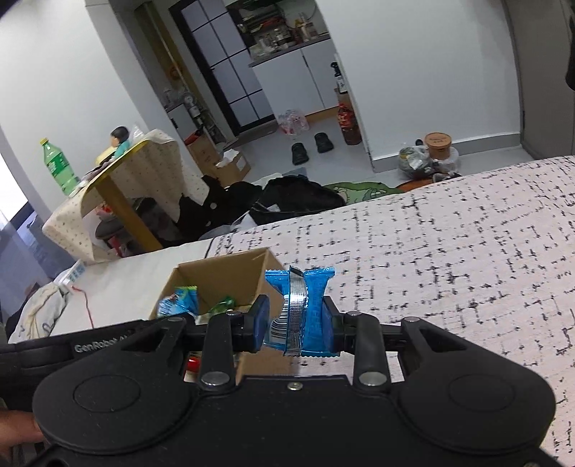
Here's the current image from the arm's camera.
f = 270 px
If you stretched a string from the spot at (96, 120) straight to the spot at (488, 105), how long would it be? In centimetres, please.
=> They're about 228.9 cm apart.
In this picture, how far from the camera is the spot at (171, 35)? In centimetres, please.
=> 225.5 cm, roughly.
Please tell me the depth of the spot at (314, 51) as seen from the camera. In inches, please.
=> Estimated at 76.9 in.
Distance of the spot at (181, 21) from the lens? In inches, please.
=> That's 84.4 in.
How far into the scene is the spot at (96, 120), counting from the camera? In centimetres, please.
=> Somewhere near 125.1 cm.
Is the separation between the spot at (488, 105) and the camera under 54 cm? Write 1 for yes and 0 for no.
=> 0
